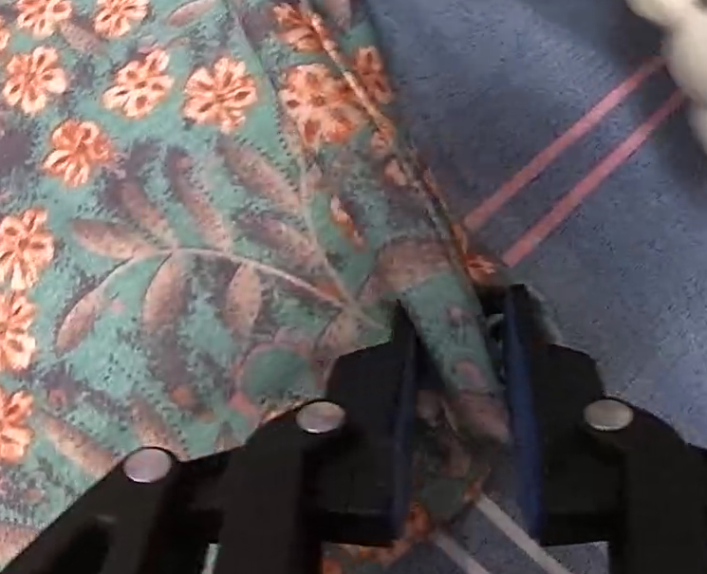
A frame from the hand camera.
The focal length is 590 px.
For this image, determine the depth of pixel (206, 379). 12.4 centimetres.
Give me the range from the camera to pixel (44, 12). 14.3 centimetres.
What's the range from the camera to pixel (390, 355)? 10.5 centimetres.
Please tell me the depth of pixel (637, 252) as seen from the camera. 14.7 centimetres.
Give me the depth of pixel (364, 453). 8.1 centimetres.
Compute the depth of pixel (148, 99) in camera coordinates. 13.6 centimetres.
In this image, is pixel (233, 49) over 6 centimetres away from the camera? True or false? True.
